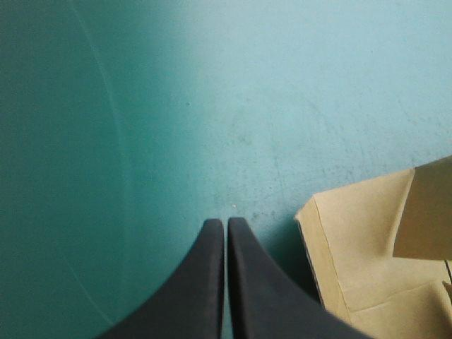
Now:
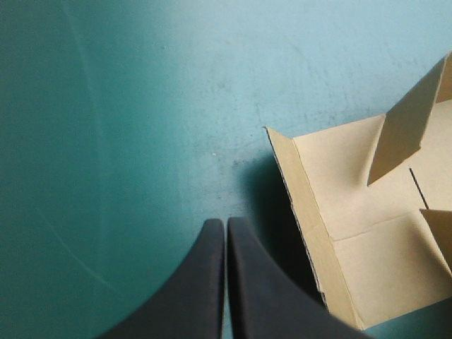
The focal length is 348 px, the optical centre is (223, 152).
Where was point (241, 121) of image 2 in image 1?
[260, 173]
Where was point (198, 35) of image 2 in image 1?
[221, 92]
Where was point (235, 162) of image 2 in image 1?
[254, 214]
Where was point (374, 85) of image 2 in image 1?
[390, 141]
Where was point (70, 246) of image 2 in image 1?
[91, 295]
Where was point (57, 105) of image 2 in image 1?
[88, 156]
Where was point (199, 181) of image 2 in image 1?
hidden
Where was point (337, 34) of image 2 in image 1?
[352, 92]
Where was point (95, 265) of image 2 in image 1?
[115, 316]
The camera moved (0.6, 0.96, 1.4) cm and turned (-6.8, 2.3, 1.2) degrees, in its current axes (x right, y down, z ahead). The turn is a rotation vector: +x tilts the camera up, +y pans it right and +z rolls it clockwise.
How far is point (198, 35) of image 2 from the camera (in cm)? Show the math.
Match in image 1: (221, 92)
Lens distortion: small
Corrected for the turn = (221, 92) rotated by (6.8, -2.3, -1.2) degrees = (205, 48)
Parallax in y = 48 - 35 = 13 px
Pixels from centre = 48 - 152 = -104 px
Depth = (focal length * move down - pixels from centre * move ahead) / parallax = (348 * 0.96 - (-104) * 1.4) / 13 = (334.08 - (-145.6)) / 13 = 479.68 / 13 = 36.9 cm
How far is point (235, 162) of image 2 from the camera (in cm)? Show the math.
Match in image 1: (254, 214)
Lens distortion: small
Corrected for the turn = (254, 214) rotated by (6.8, -2.3, -1.2) degrees = (240, 171)
Parallax in y = 171 - 162 = 9 px, too small to triangulate
Estimated depth ~ 33.3 cm
